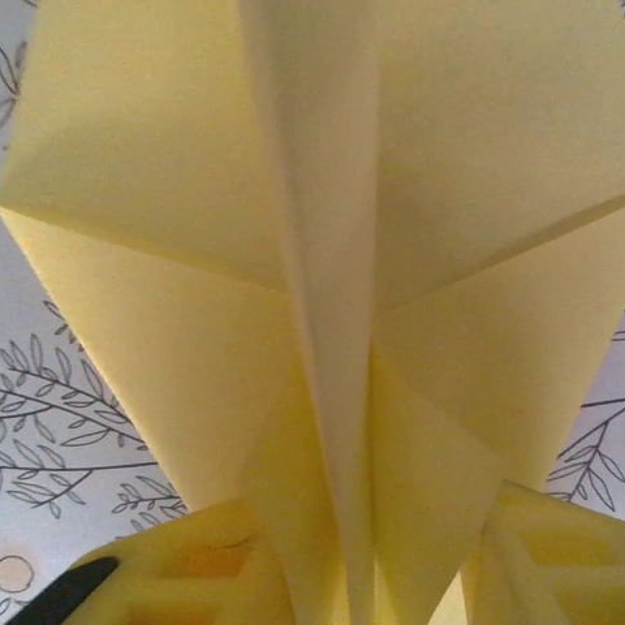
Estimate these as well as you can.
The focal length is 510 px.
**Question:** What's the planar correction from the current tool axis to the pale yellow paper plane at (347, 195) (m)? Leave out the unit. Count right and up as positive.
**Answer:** -0.007, 0.052

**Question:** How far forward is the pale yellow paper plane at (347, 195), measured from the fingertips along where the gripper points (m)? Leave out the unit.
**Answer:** 0.016

